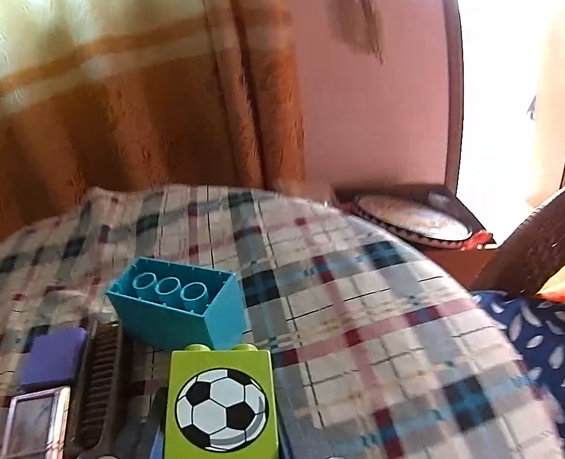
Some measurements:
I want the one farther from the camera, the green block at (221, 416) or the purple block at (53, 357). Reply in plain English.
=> The farther one is the purple block.
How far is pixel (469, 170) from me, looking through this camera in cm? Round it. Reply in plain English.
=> It's about 99 cm away.
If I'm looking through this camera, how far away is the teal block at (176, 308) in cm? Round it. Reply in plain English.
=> I'd estimate 15 cm.
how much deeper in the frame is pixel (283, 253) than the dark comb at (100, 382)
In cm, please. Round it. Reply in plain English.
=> 9 cm behind.
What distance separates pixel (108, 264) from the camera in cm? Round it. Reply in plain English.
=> Close to 25 cm.
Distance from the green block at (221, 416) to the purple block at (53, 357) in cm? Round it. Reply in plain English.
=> Around 13 cm.
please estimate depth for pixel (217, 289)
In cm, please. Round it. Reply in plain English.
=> Its depth is about 17 cm.
